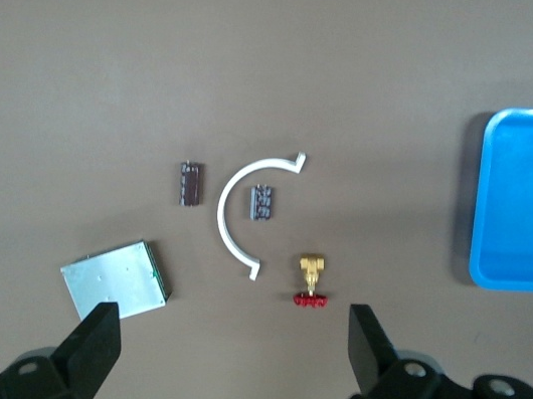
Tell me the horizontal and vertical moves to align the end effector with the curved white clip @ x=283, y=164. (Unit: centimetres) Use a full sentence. To center the curved white clip @ x=283, y=164 on the tool axis, the gripper moves 4.4 cm to the right and 4.7 cm up.
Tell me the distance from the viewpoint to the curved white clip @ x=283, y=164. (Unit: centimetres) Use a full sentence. The distance between the lens and the curved white clip @ x=283, y=164 is 55.6 cm.
